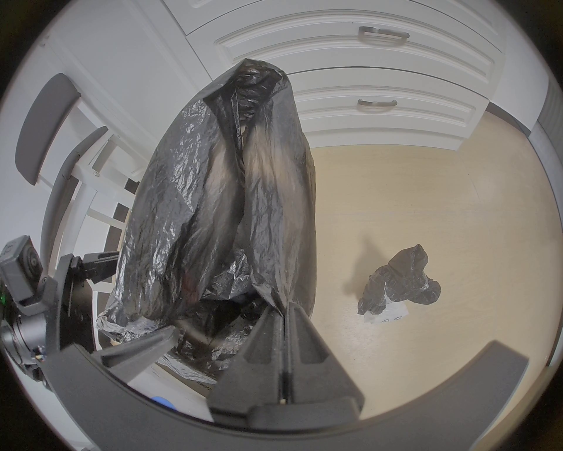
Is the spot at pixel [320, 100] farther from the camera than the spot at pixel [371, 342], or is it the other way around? Of the spot at pixel [320, 100] and the spot at pixel [371, 342], the one sitting further away is the spot at pixel [320, 100].
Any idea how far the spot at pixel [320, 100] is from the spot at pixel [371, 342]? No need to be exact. The spot at pixel [320, 100] and the spot at pixel [371, 342] are 61 centimetres apart.
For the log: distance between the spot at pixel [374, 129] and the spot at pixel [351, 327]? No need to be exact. From the spot at pixel [374, 129] to the spot at pixel [351, 327] it is 55 centimetres.
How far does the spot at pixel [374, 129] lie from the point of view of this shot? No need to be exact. The range from the camera to the spot at pixel [374, 129] is 38 centimetres.
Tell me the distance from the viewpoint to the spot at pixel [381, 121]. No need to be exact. The distance from the camera to the spot at pixel [381, 121] is 34 centimetres.
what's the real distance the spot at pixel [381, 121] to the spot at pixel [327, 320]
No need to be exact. As the crow flies, the spot at pixel [381, 121] to the spot at pixel [327, 320] is 56 centimetres.
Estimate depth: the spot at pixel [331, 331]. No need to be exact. From the viewpoint of this photo, the spot at pixel [331, 331] is 30 centimetres away.
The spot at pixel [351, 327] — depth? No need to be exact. Seen from the camera, the spot at pixel [351, 327] lies at a depth of 29 centimetres.
